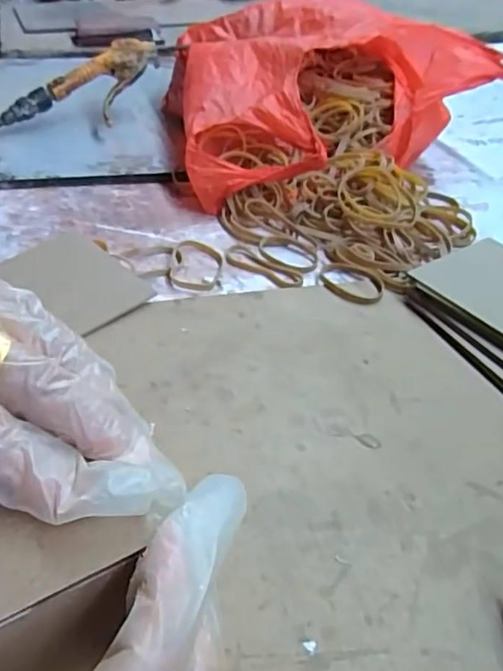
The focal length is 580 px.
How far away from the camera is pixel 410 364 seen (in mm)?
419

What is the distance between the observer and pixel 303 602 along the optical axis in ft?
0.922

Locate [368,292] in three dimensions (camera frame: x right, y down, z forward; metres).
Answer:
(0.088, -0.034, 0.472)

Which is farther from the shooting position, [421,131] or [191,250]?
[421,131]

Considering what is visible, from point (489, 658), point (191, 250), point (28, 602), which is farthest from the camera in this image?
point (191, 250)

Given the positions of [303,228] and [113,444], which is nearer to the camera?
[113,444]

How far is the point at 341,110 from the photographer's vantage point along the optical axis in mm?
637

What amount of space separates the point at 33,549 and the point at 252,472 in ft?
0.590

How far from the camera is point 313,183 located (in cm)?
58.5

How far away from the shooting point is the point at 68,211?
53.1 centimetres

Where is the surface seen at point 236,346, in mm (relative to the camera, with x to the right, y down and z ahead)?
(-13, 7, 411)

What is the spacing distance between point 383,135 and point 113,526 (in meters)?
0.555

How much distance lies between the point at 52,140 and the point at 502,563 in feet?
1.886

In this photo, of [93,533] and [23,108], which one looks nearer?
[93,533]

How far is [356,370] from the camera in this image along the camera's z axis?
0.409 metres

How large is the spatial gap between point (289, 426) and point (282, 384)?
0.116 ft

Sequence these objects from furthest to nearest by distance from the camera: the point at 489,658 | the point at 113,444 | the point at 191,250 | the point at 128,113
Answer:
the point at 128,113
the point at 191,250
the point at 489,658
the point at 113,444

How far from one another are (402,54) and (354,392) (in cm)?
49.9

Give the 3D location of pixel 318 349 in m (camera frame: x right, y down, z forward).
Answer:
(0.043, 0.009, 0.419)

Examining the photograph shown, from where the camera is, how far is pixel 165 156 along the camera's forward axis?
619 millimetres

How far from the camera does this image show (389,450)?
1.185 feet

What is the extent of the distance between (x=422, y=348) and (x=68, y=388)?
30.8 cm

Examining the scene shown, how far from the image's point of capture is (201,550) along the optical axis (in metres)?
0.164
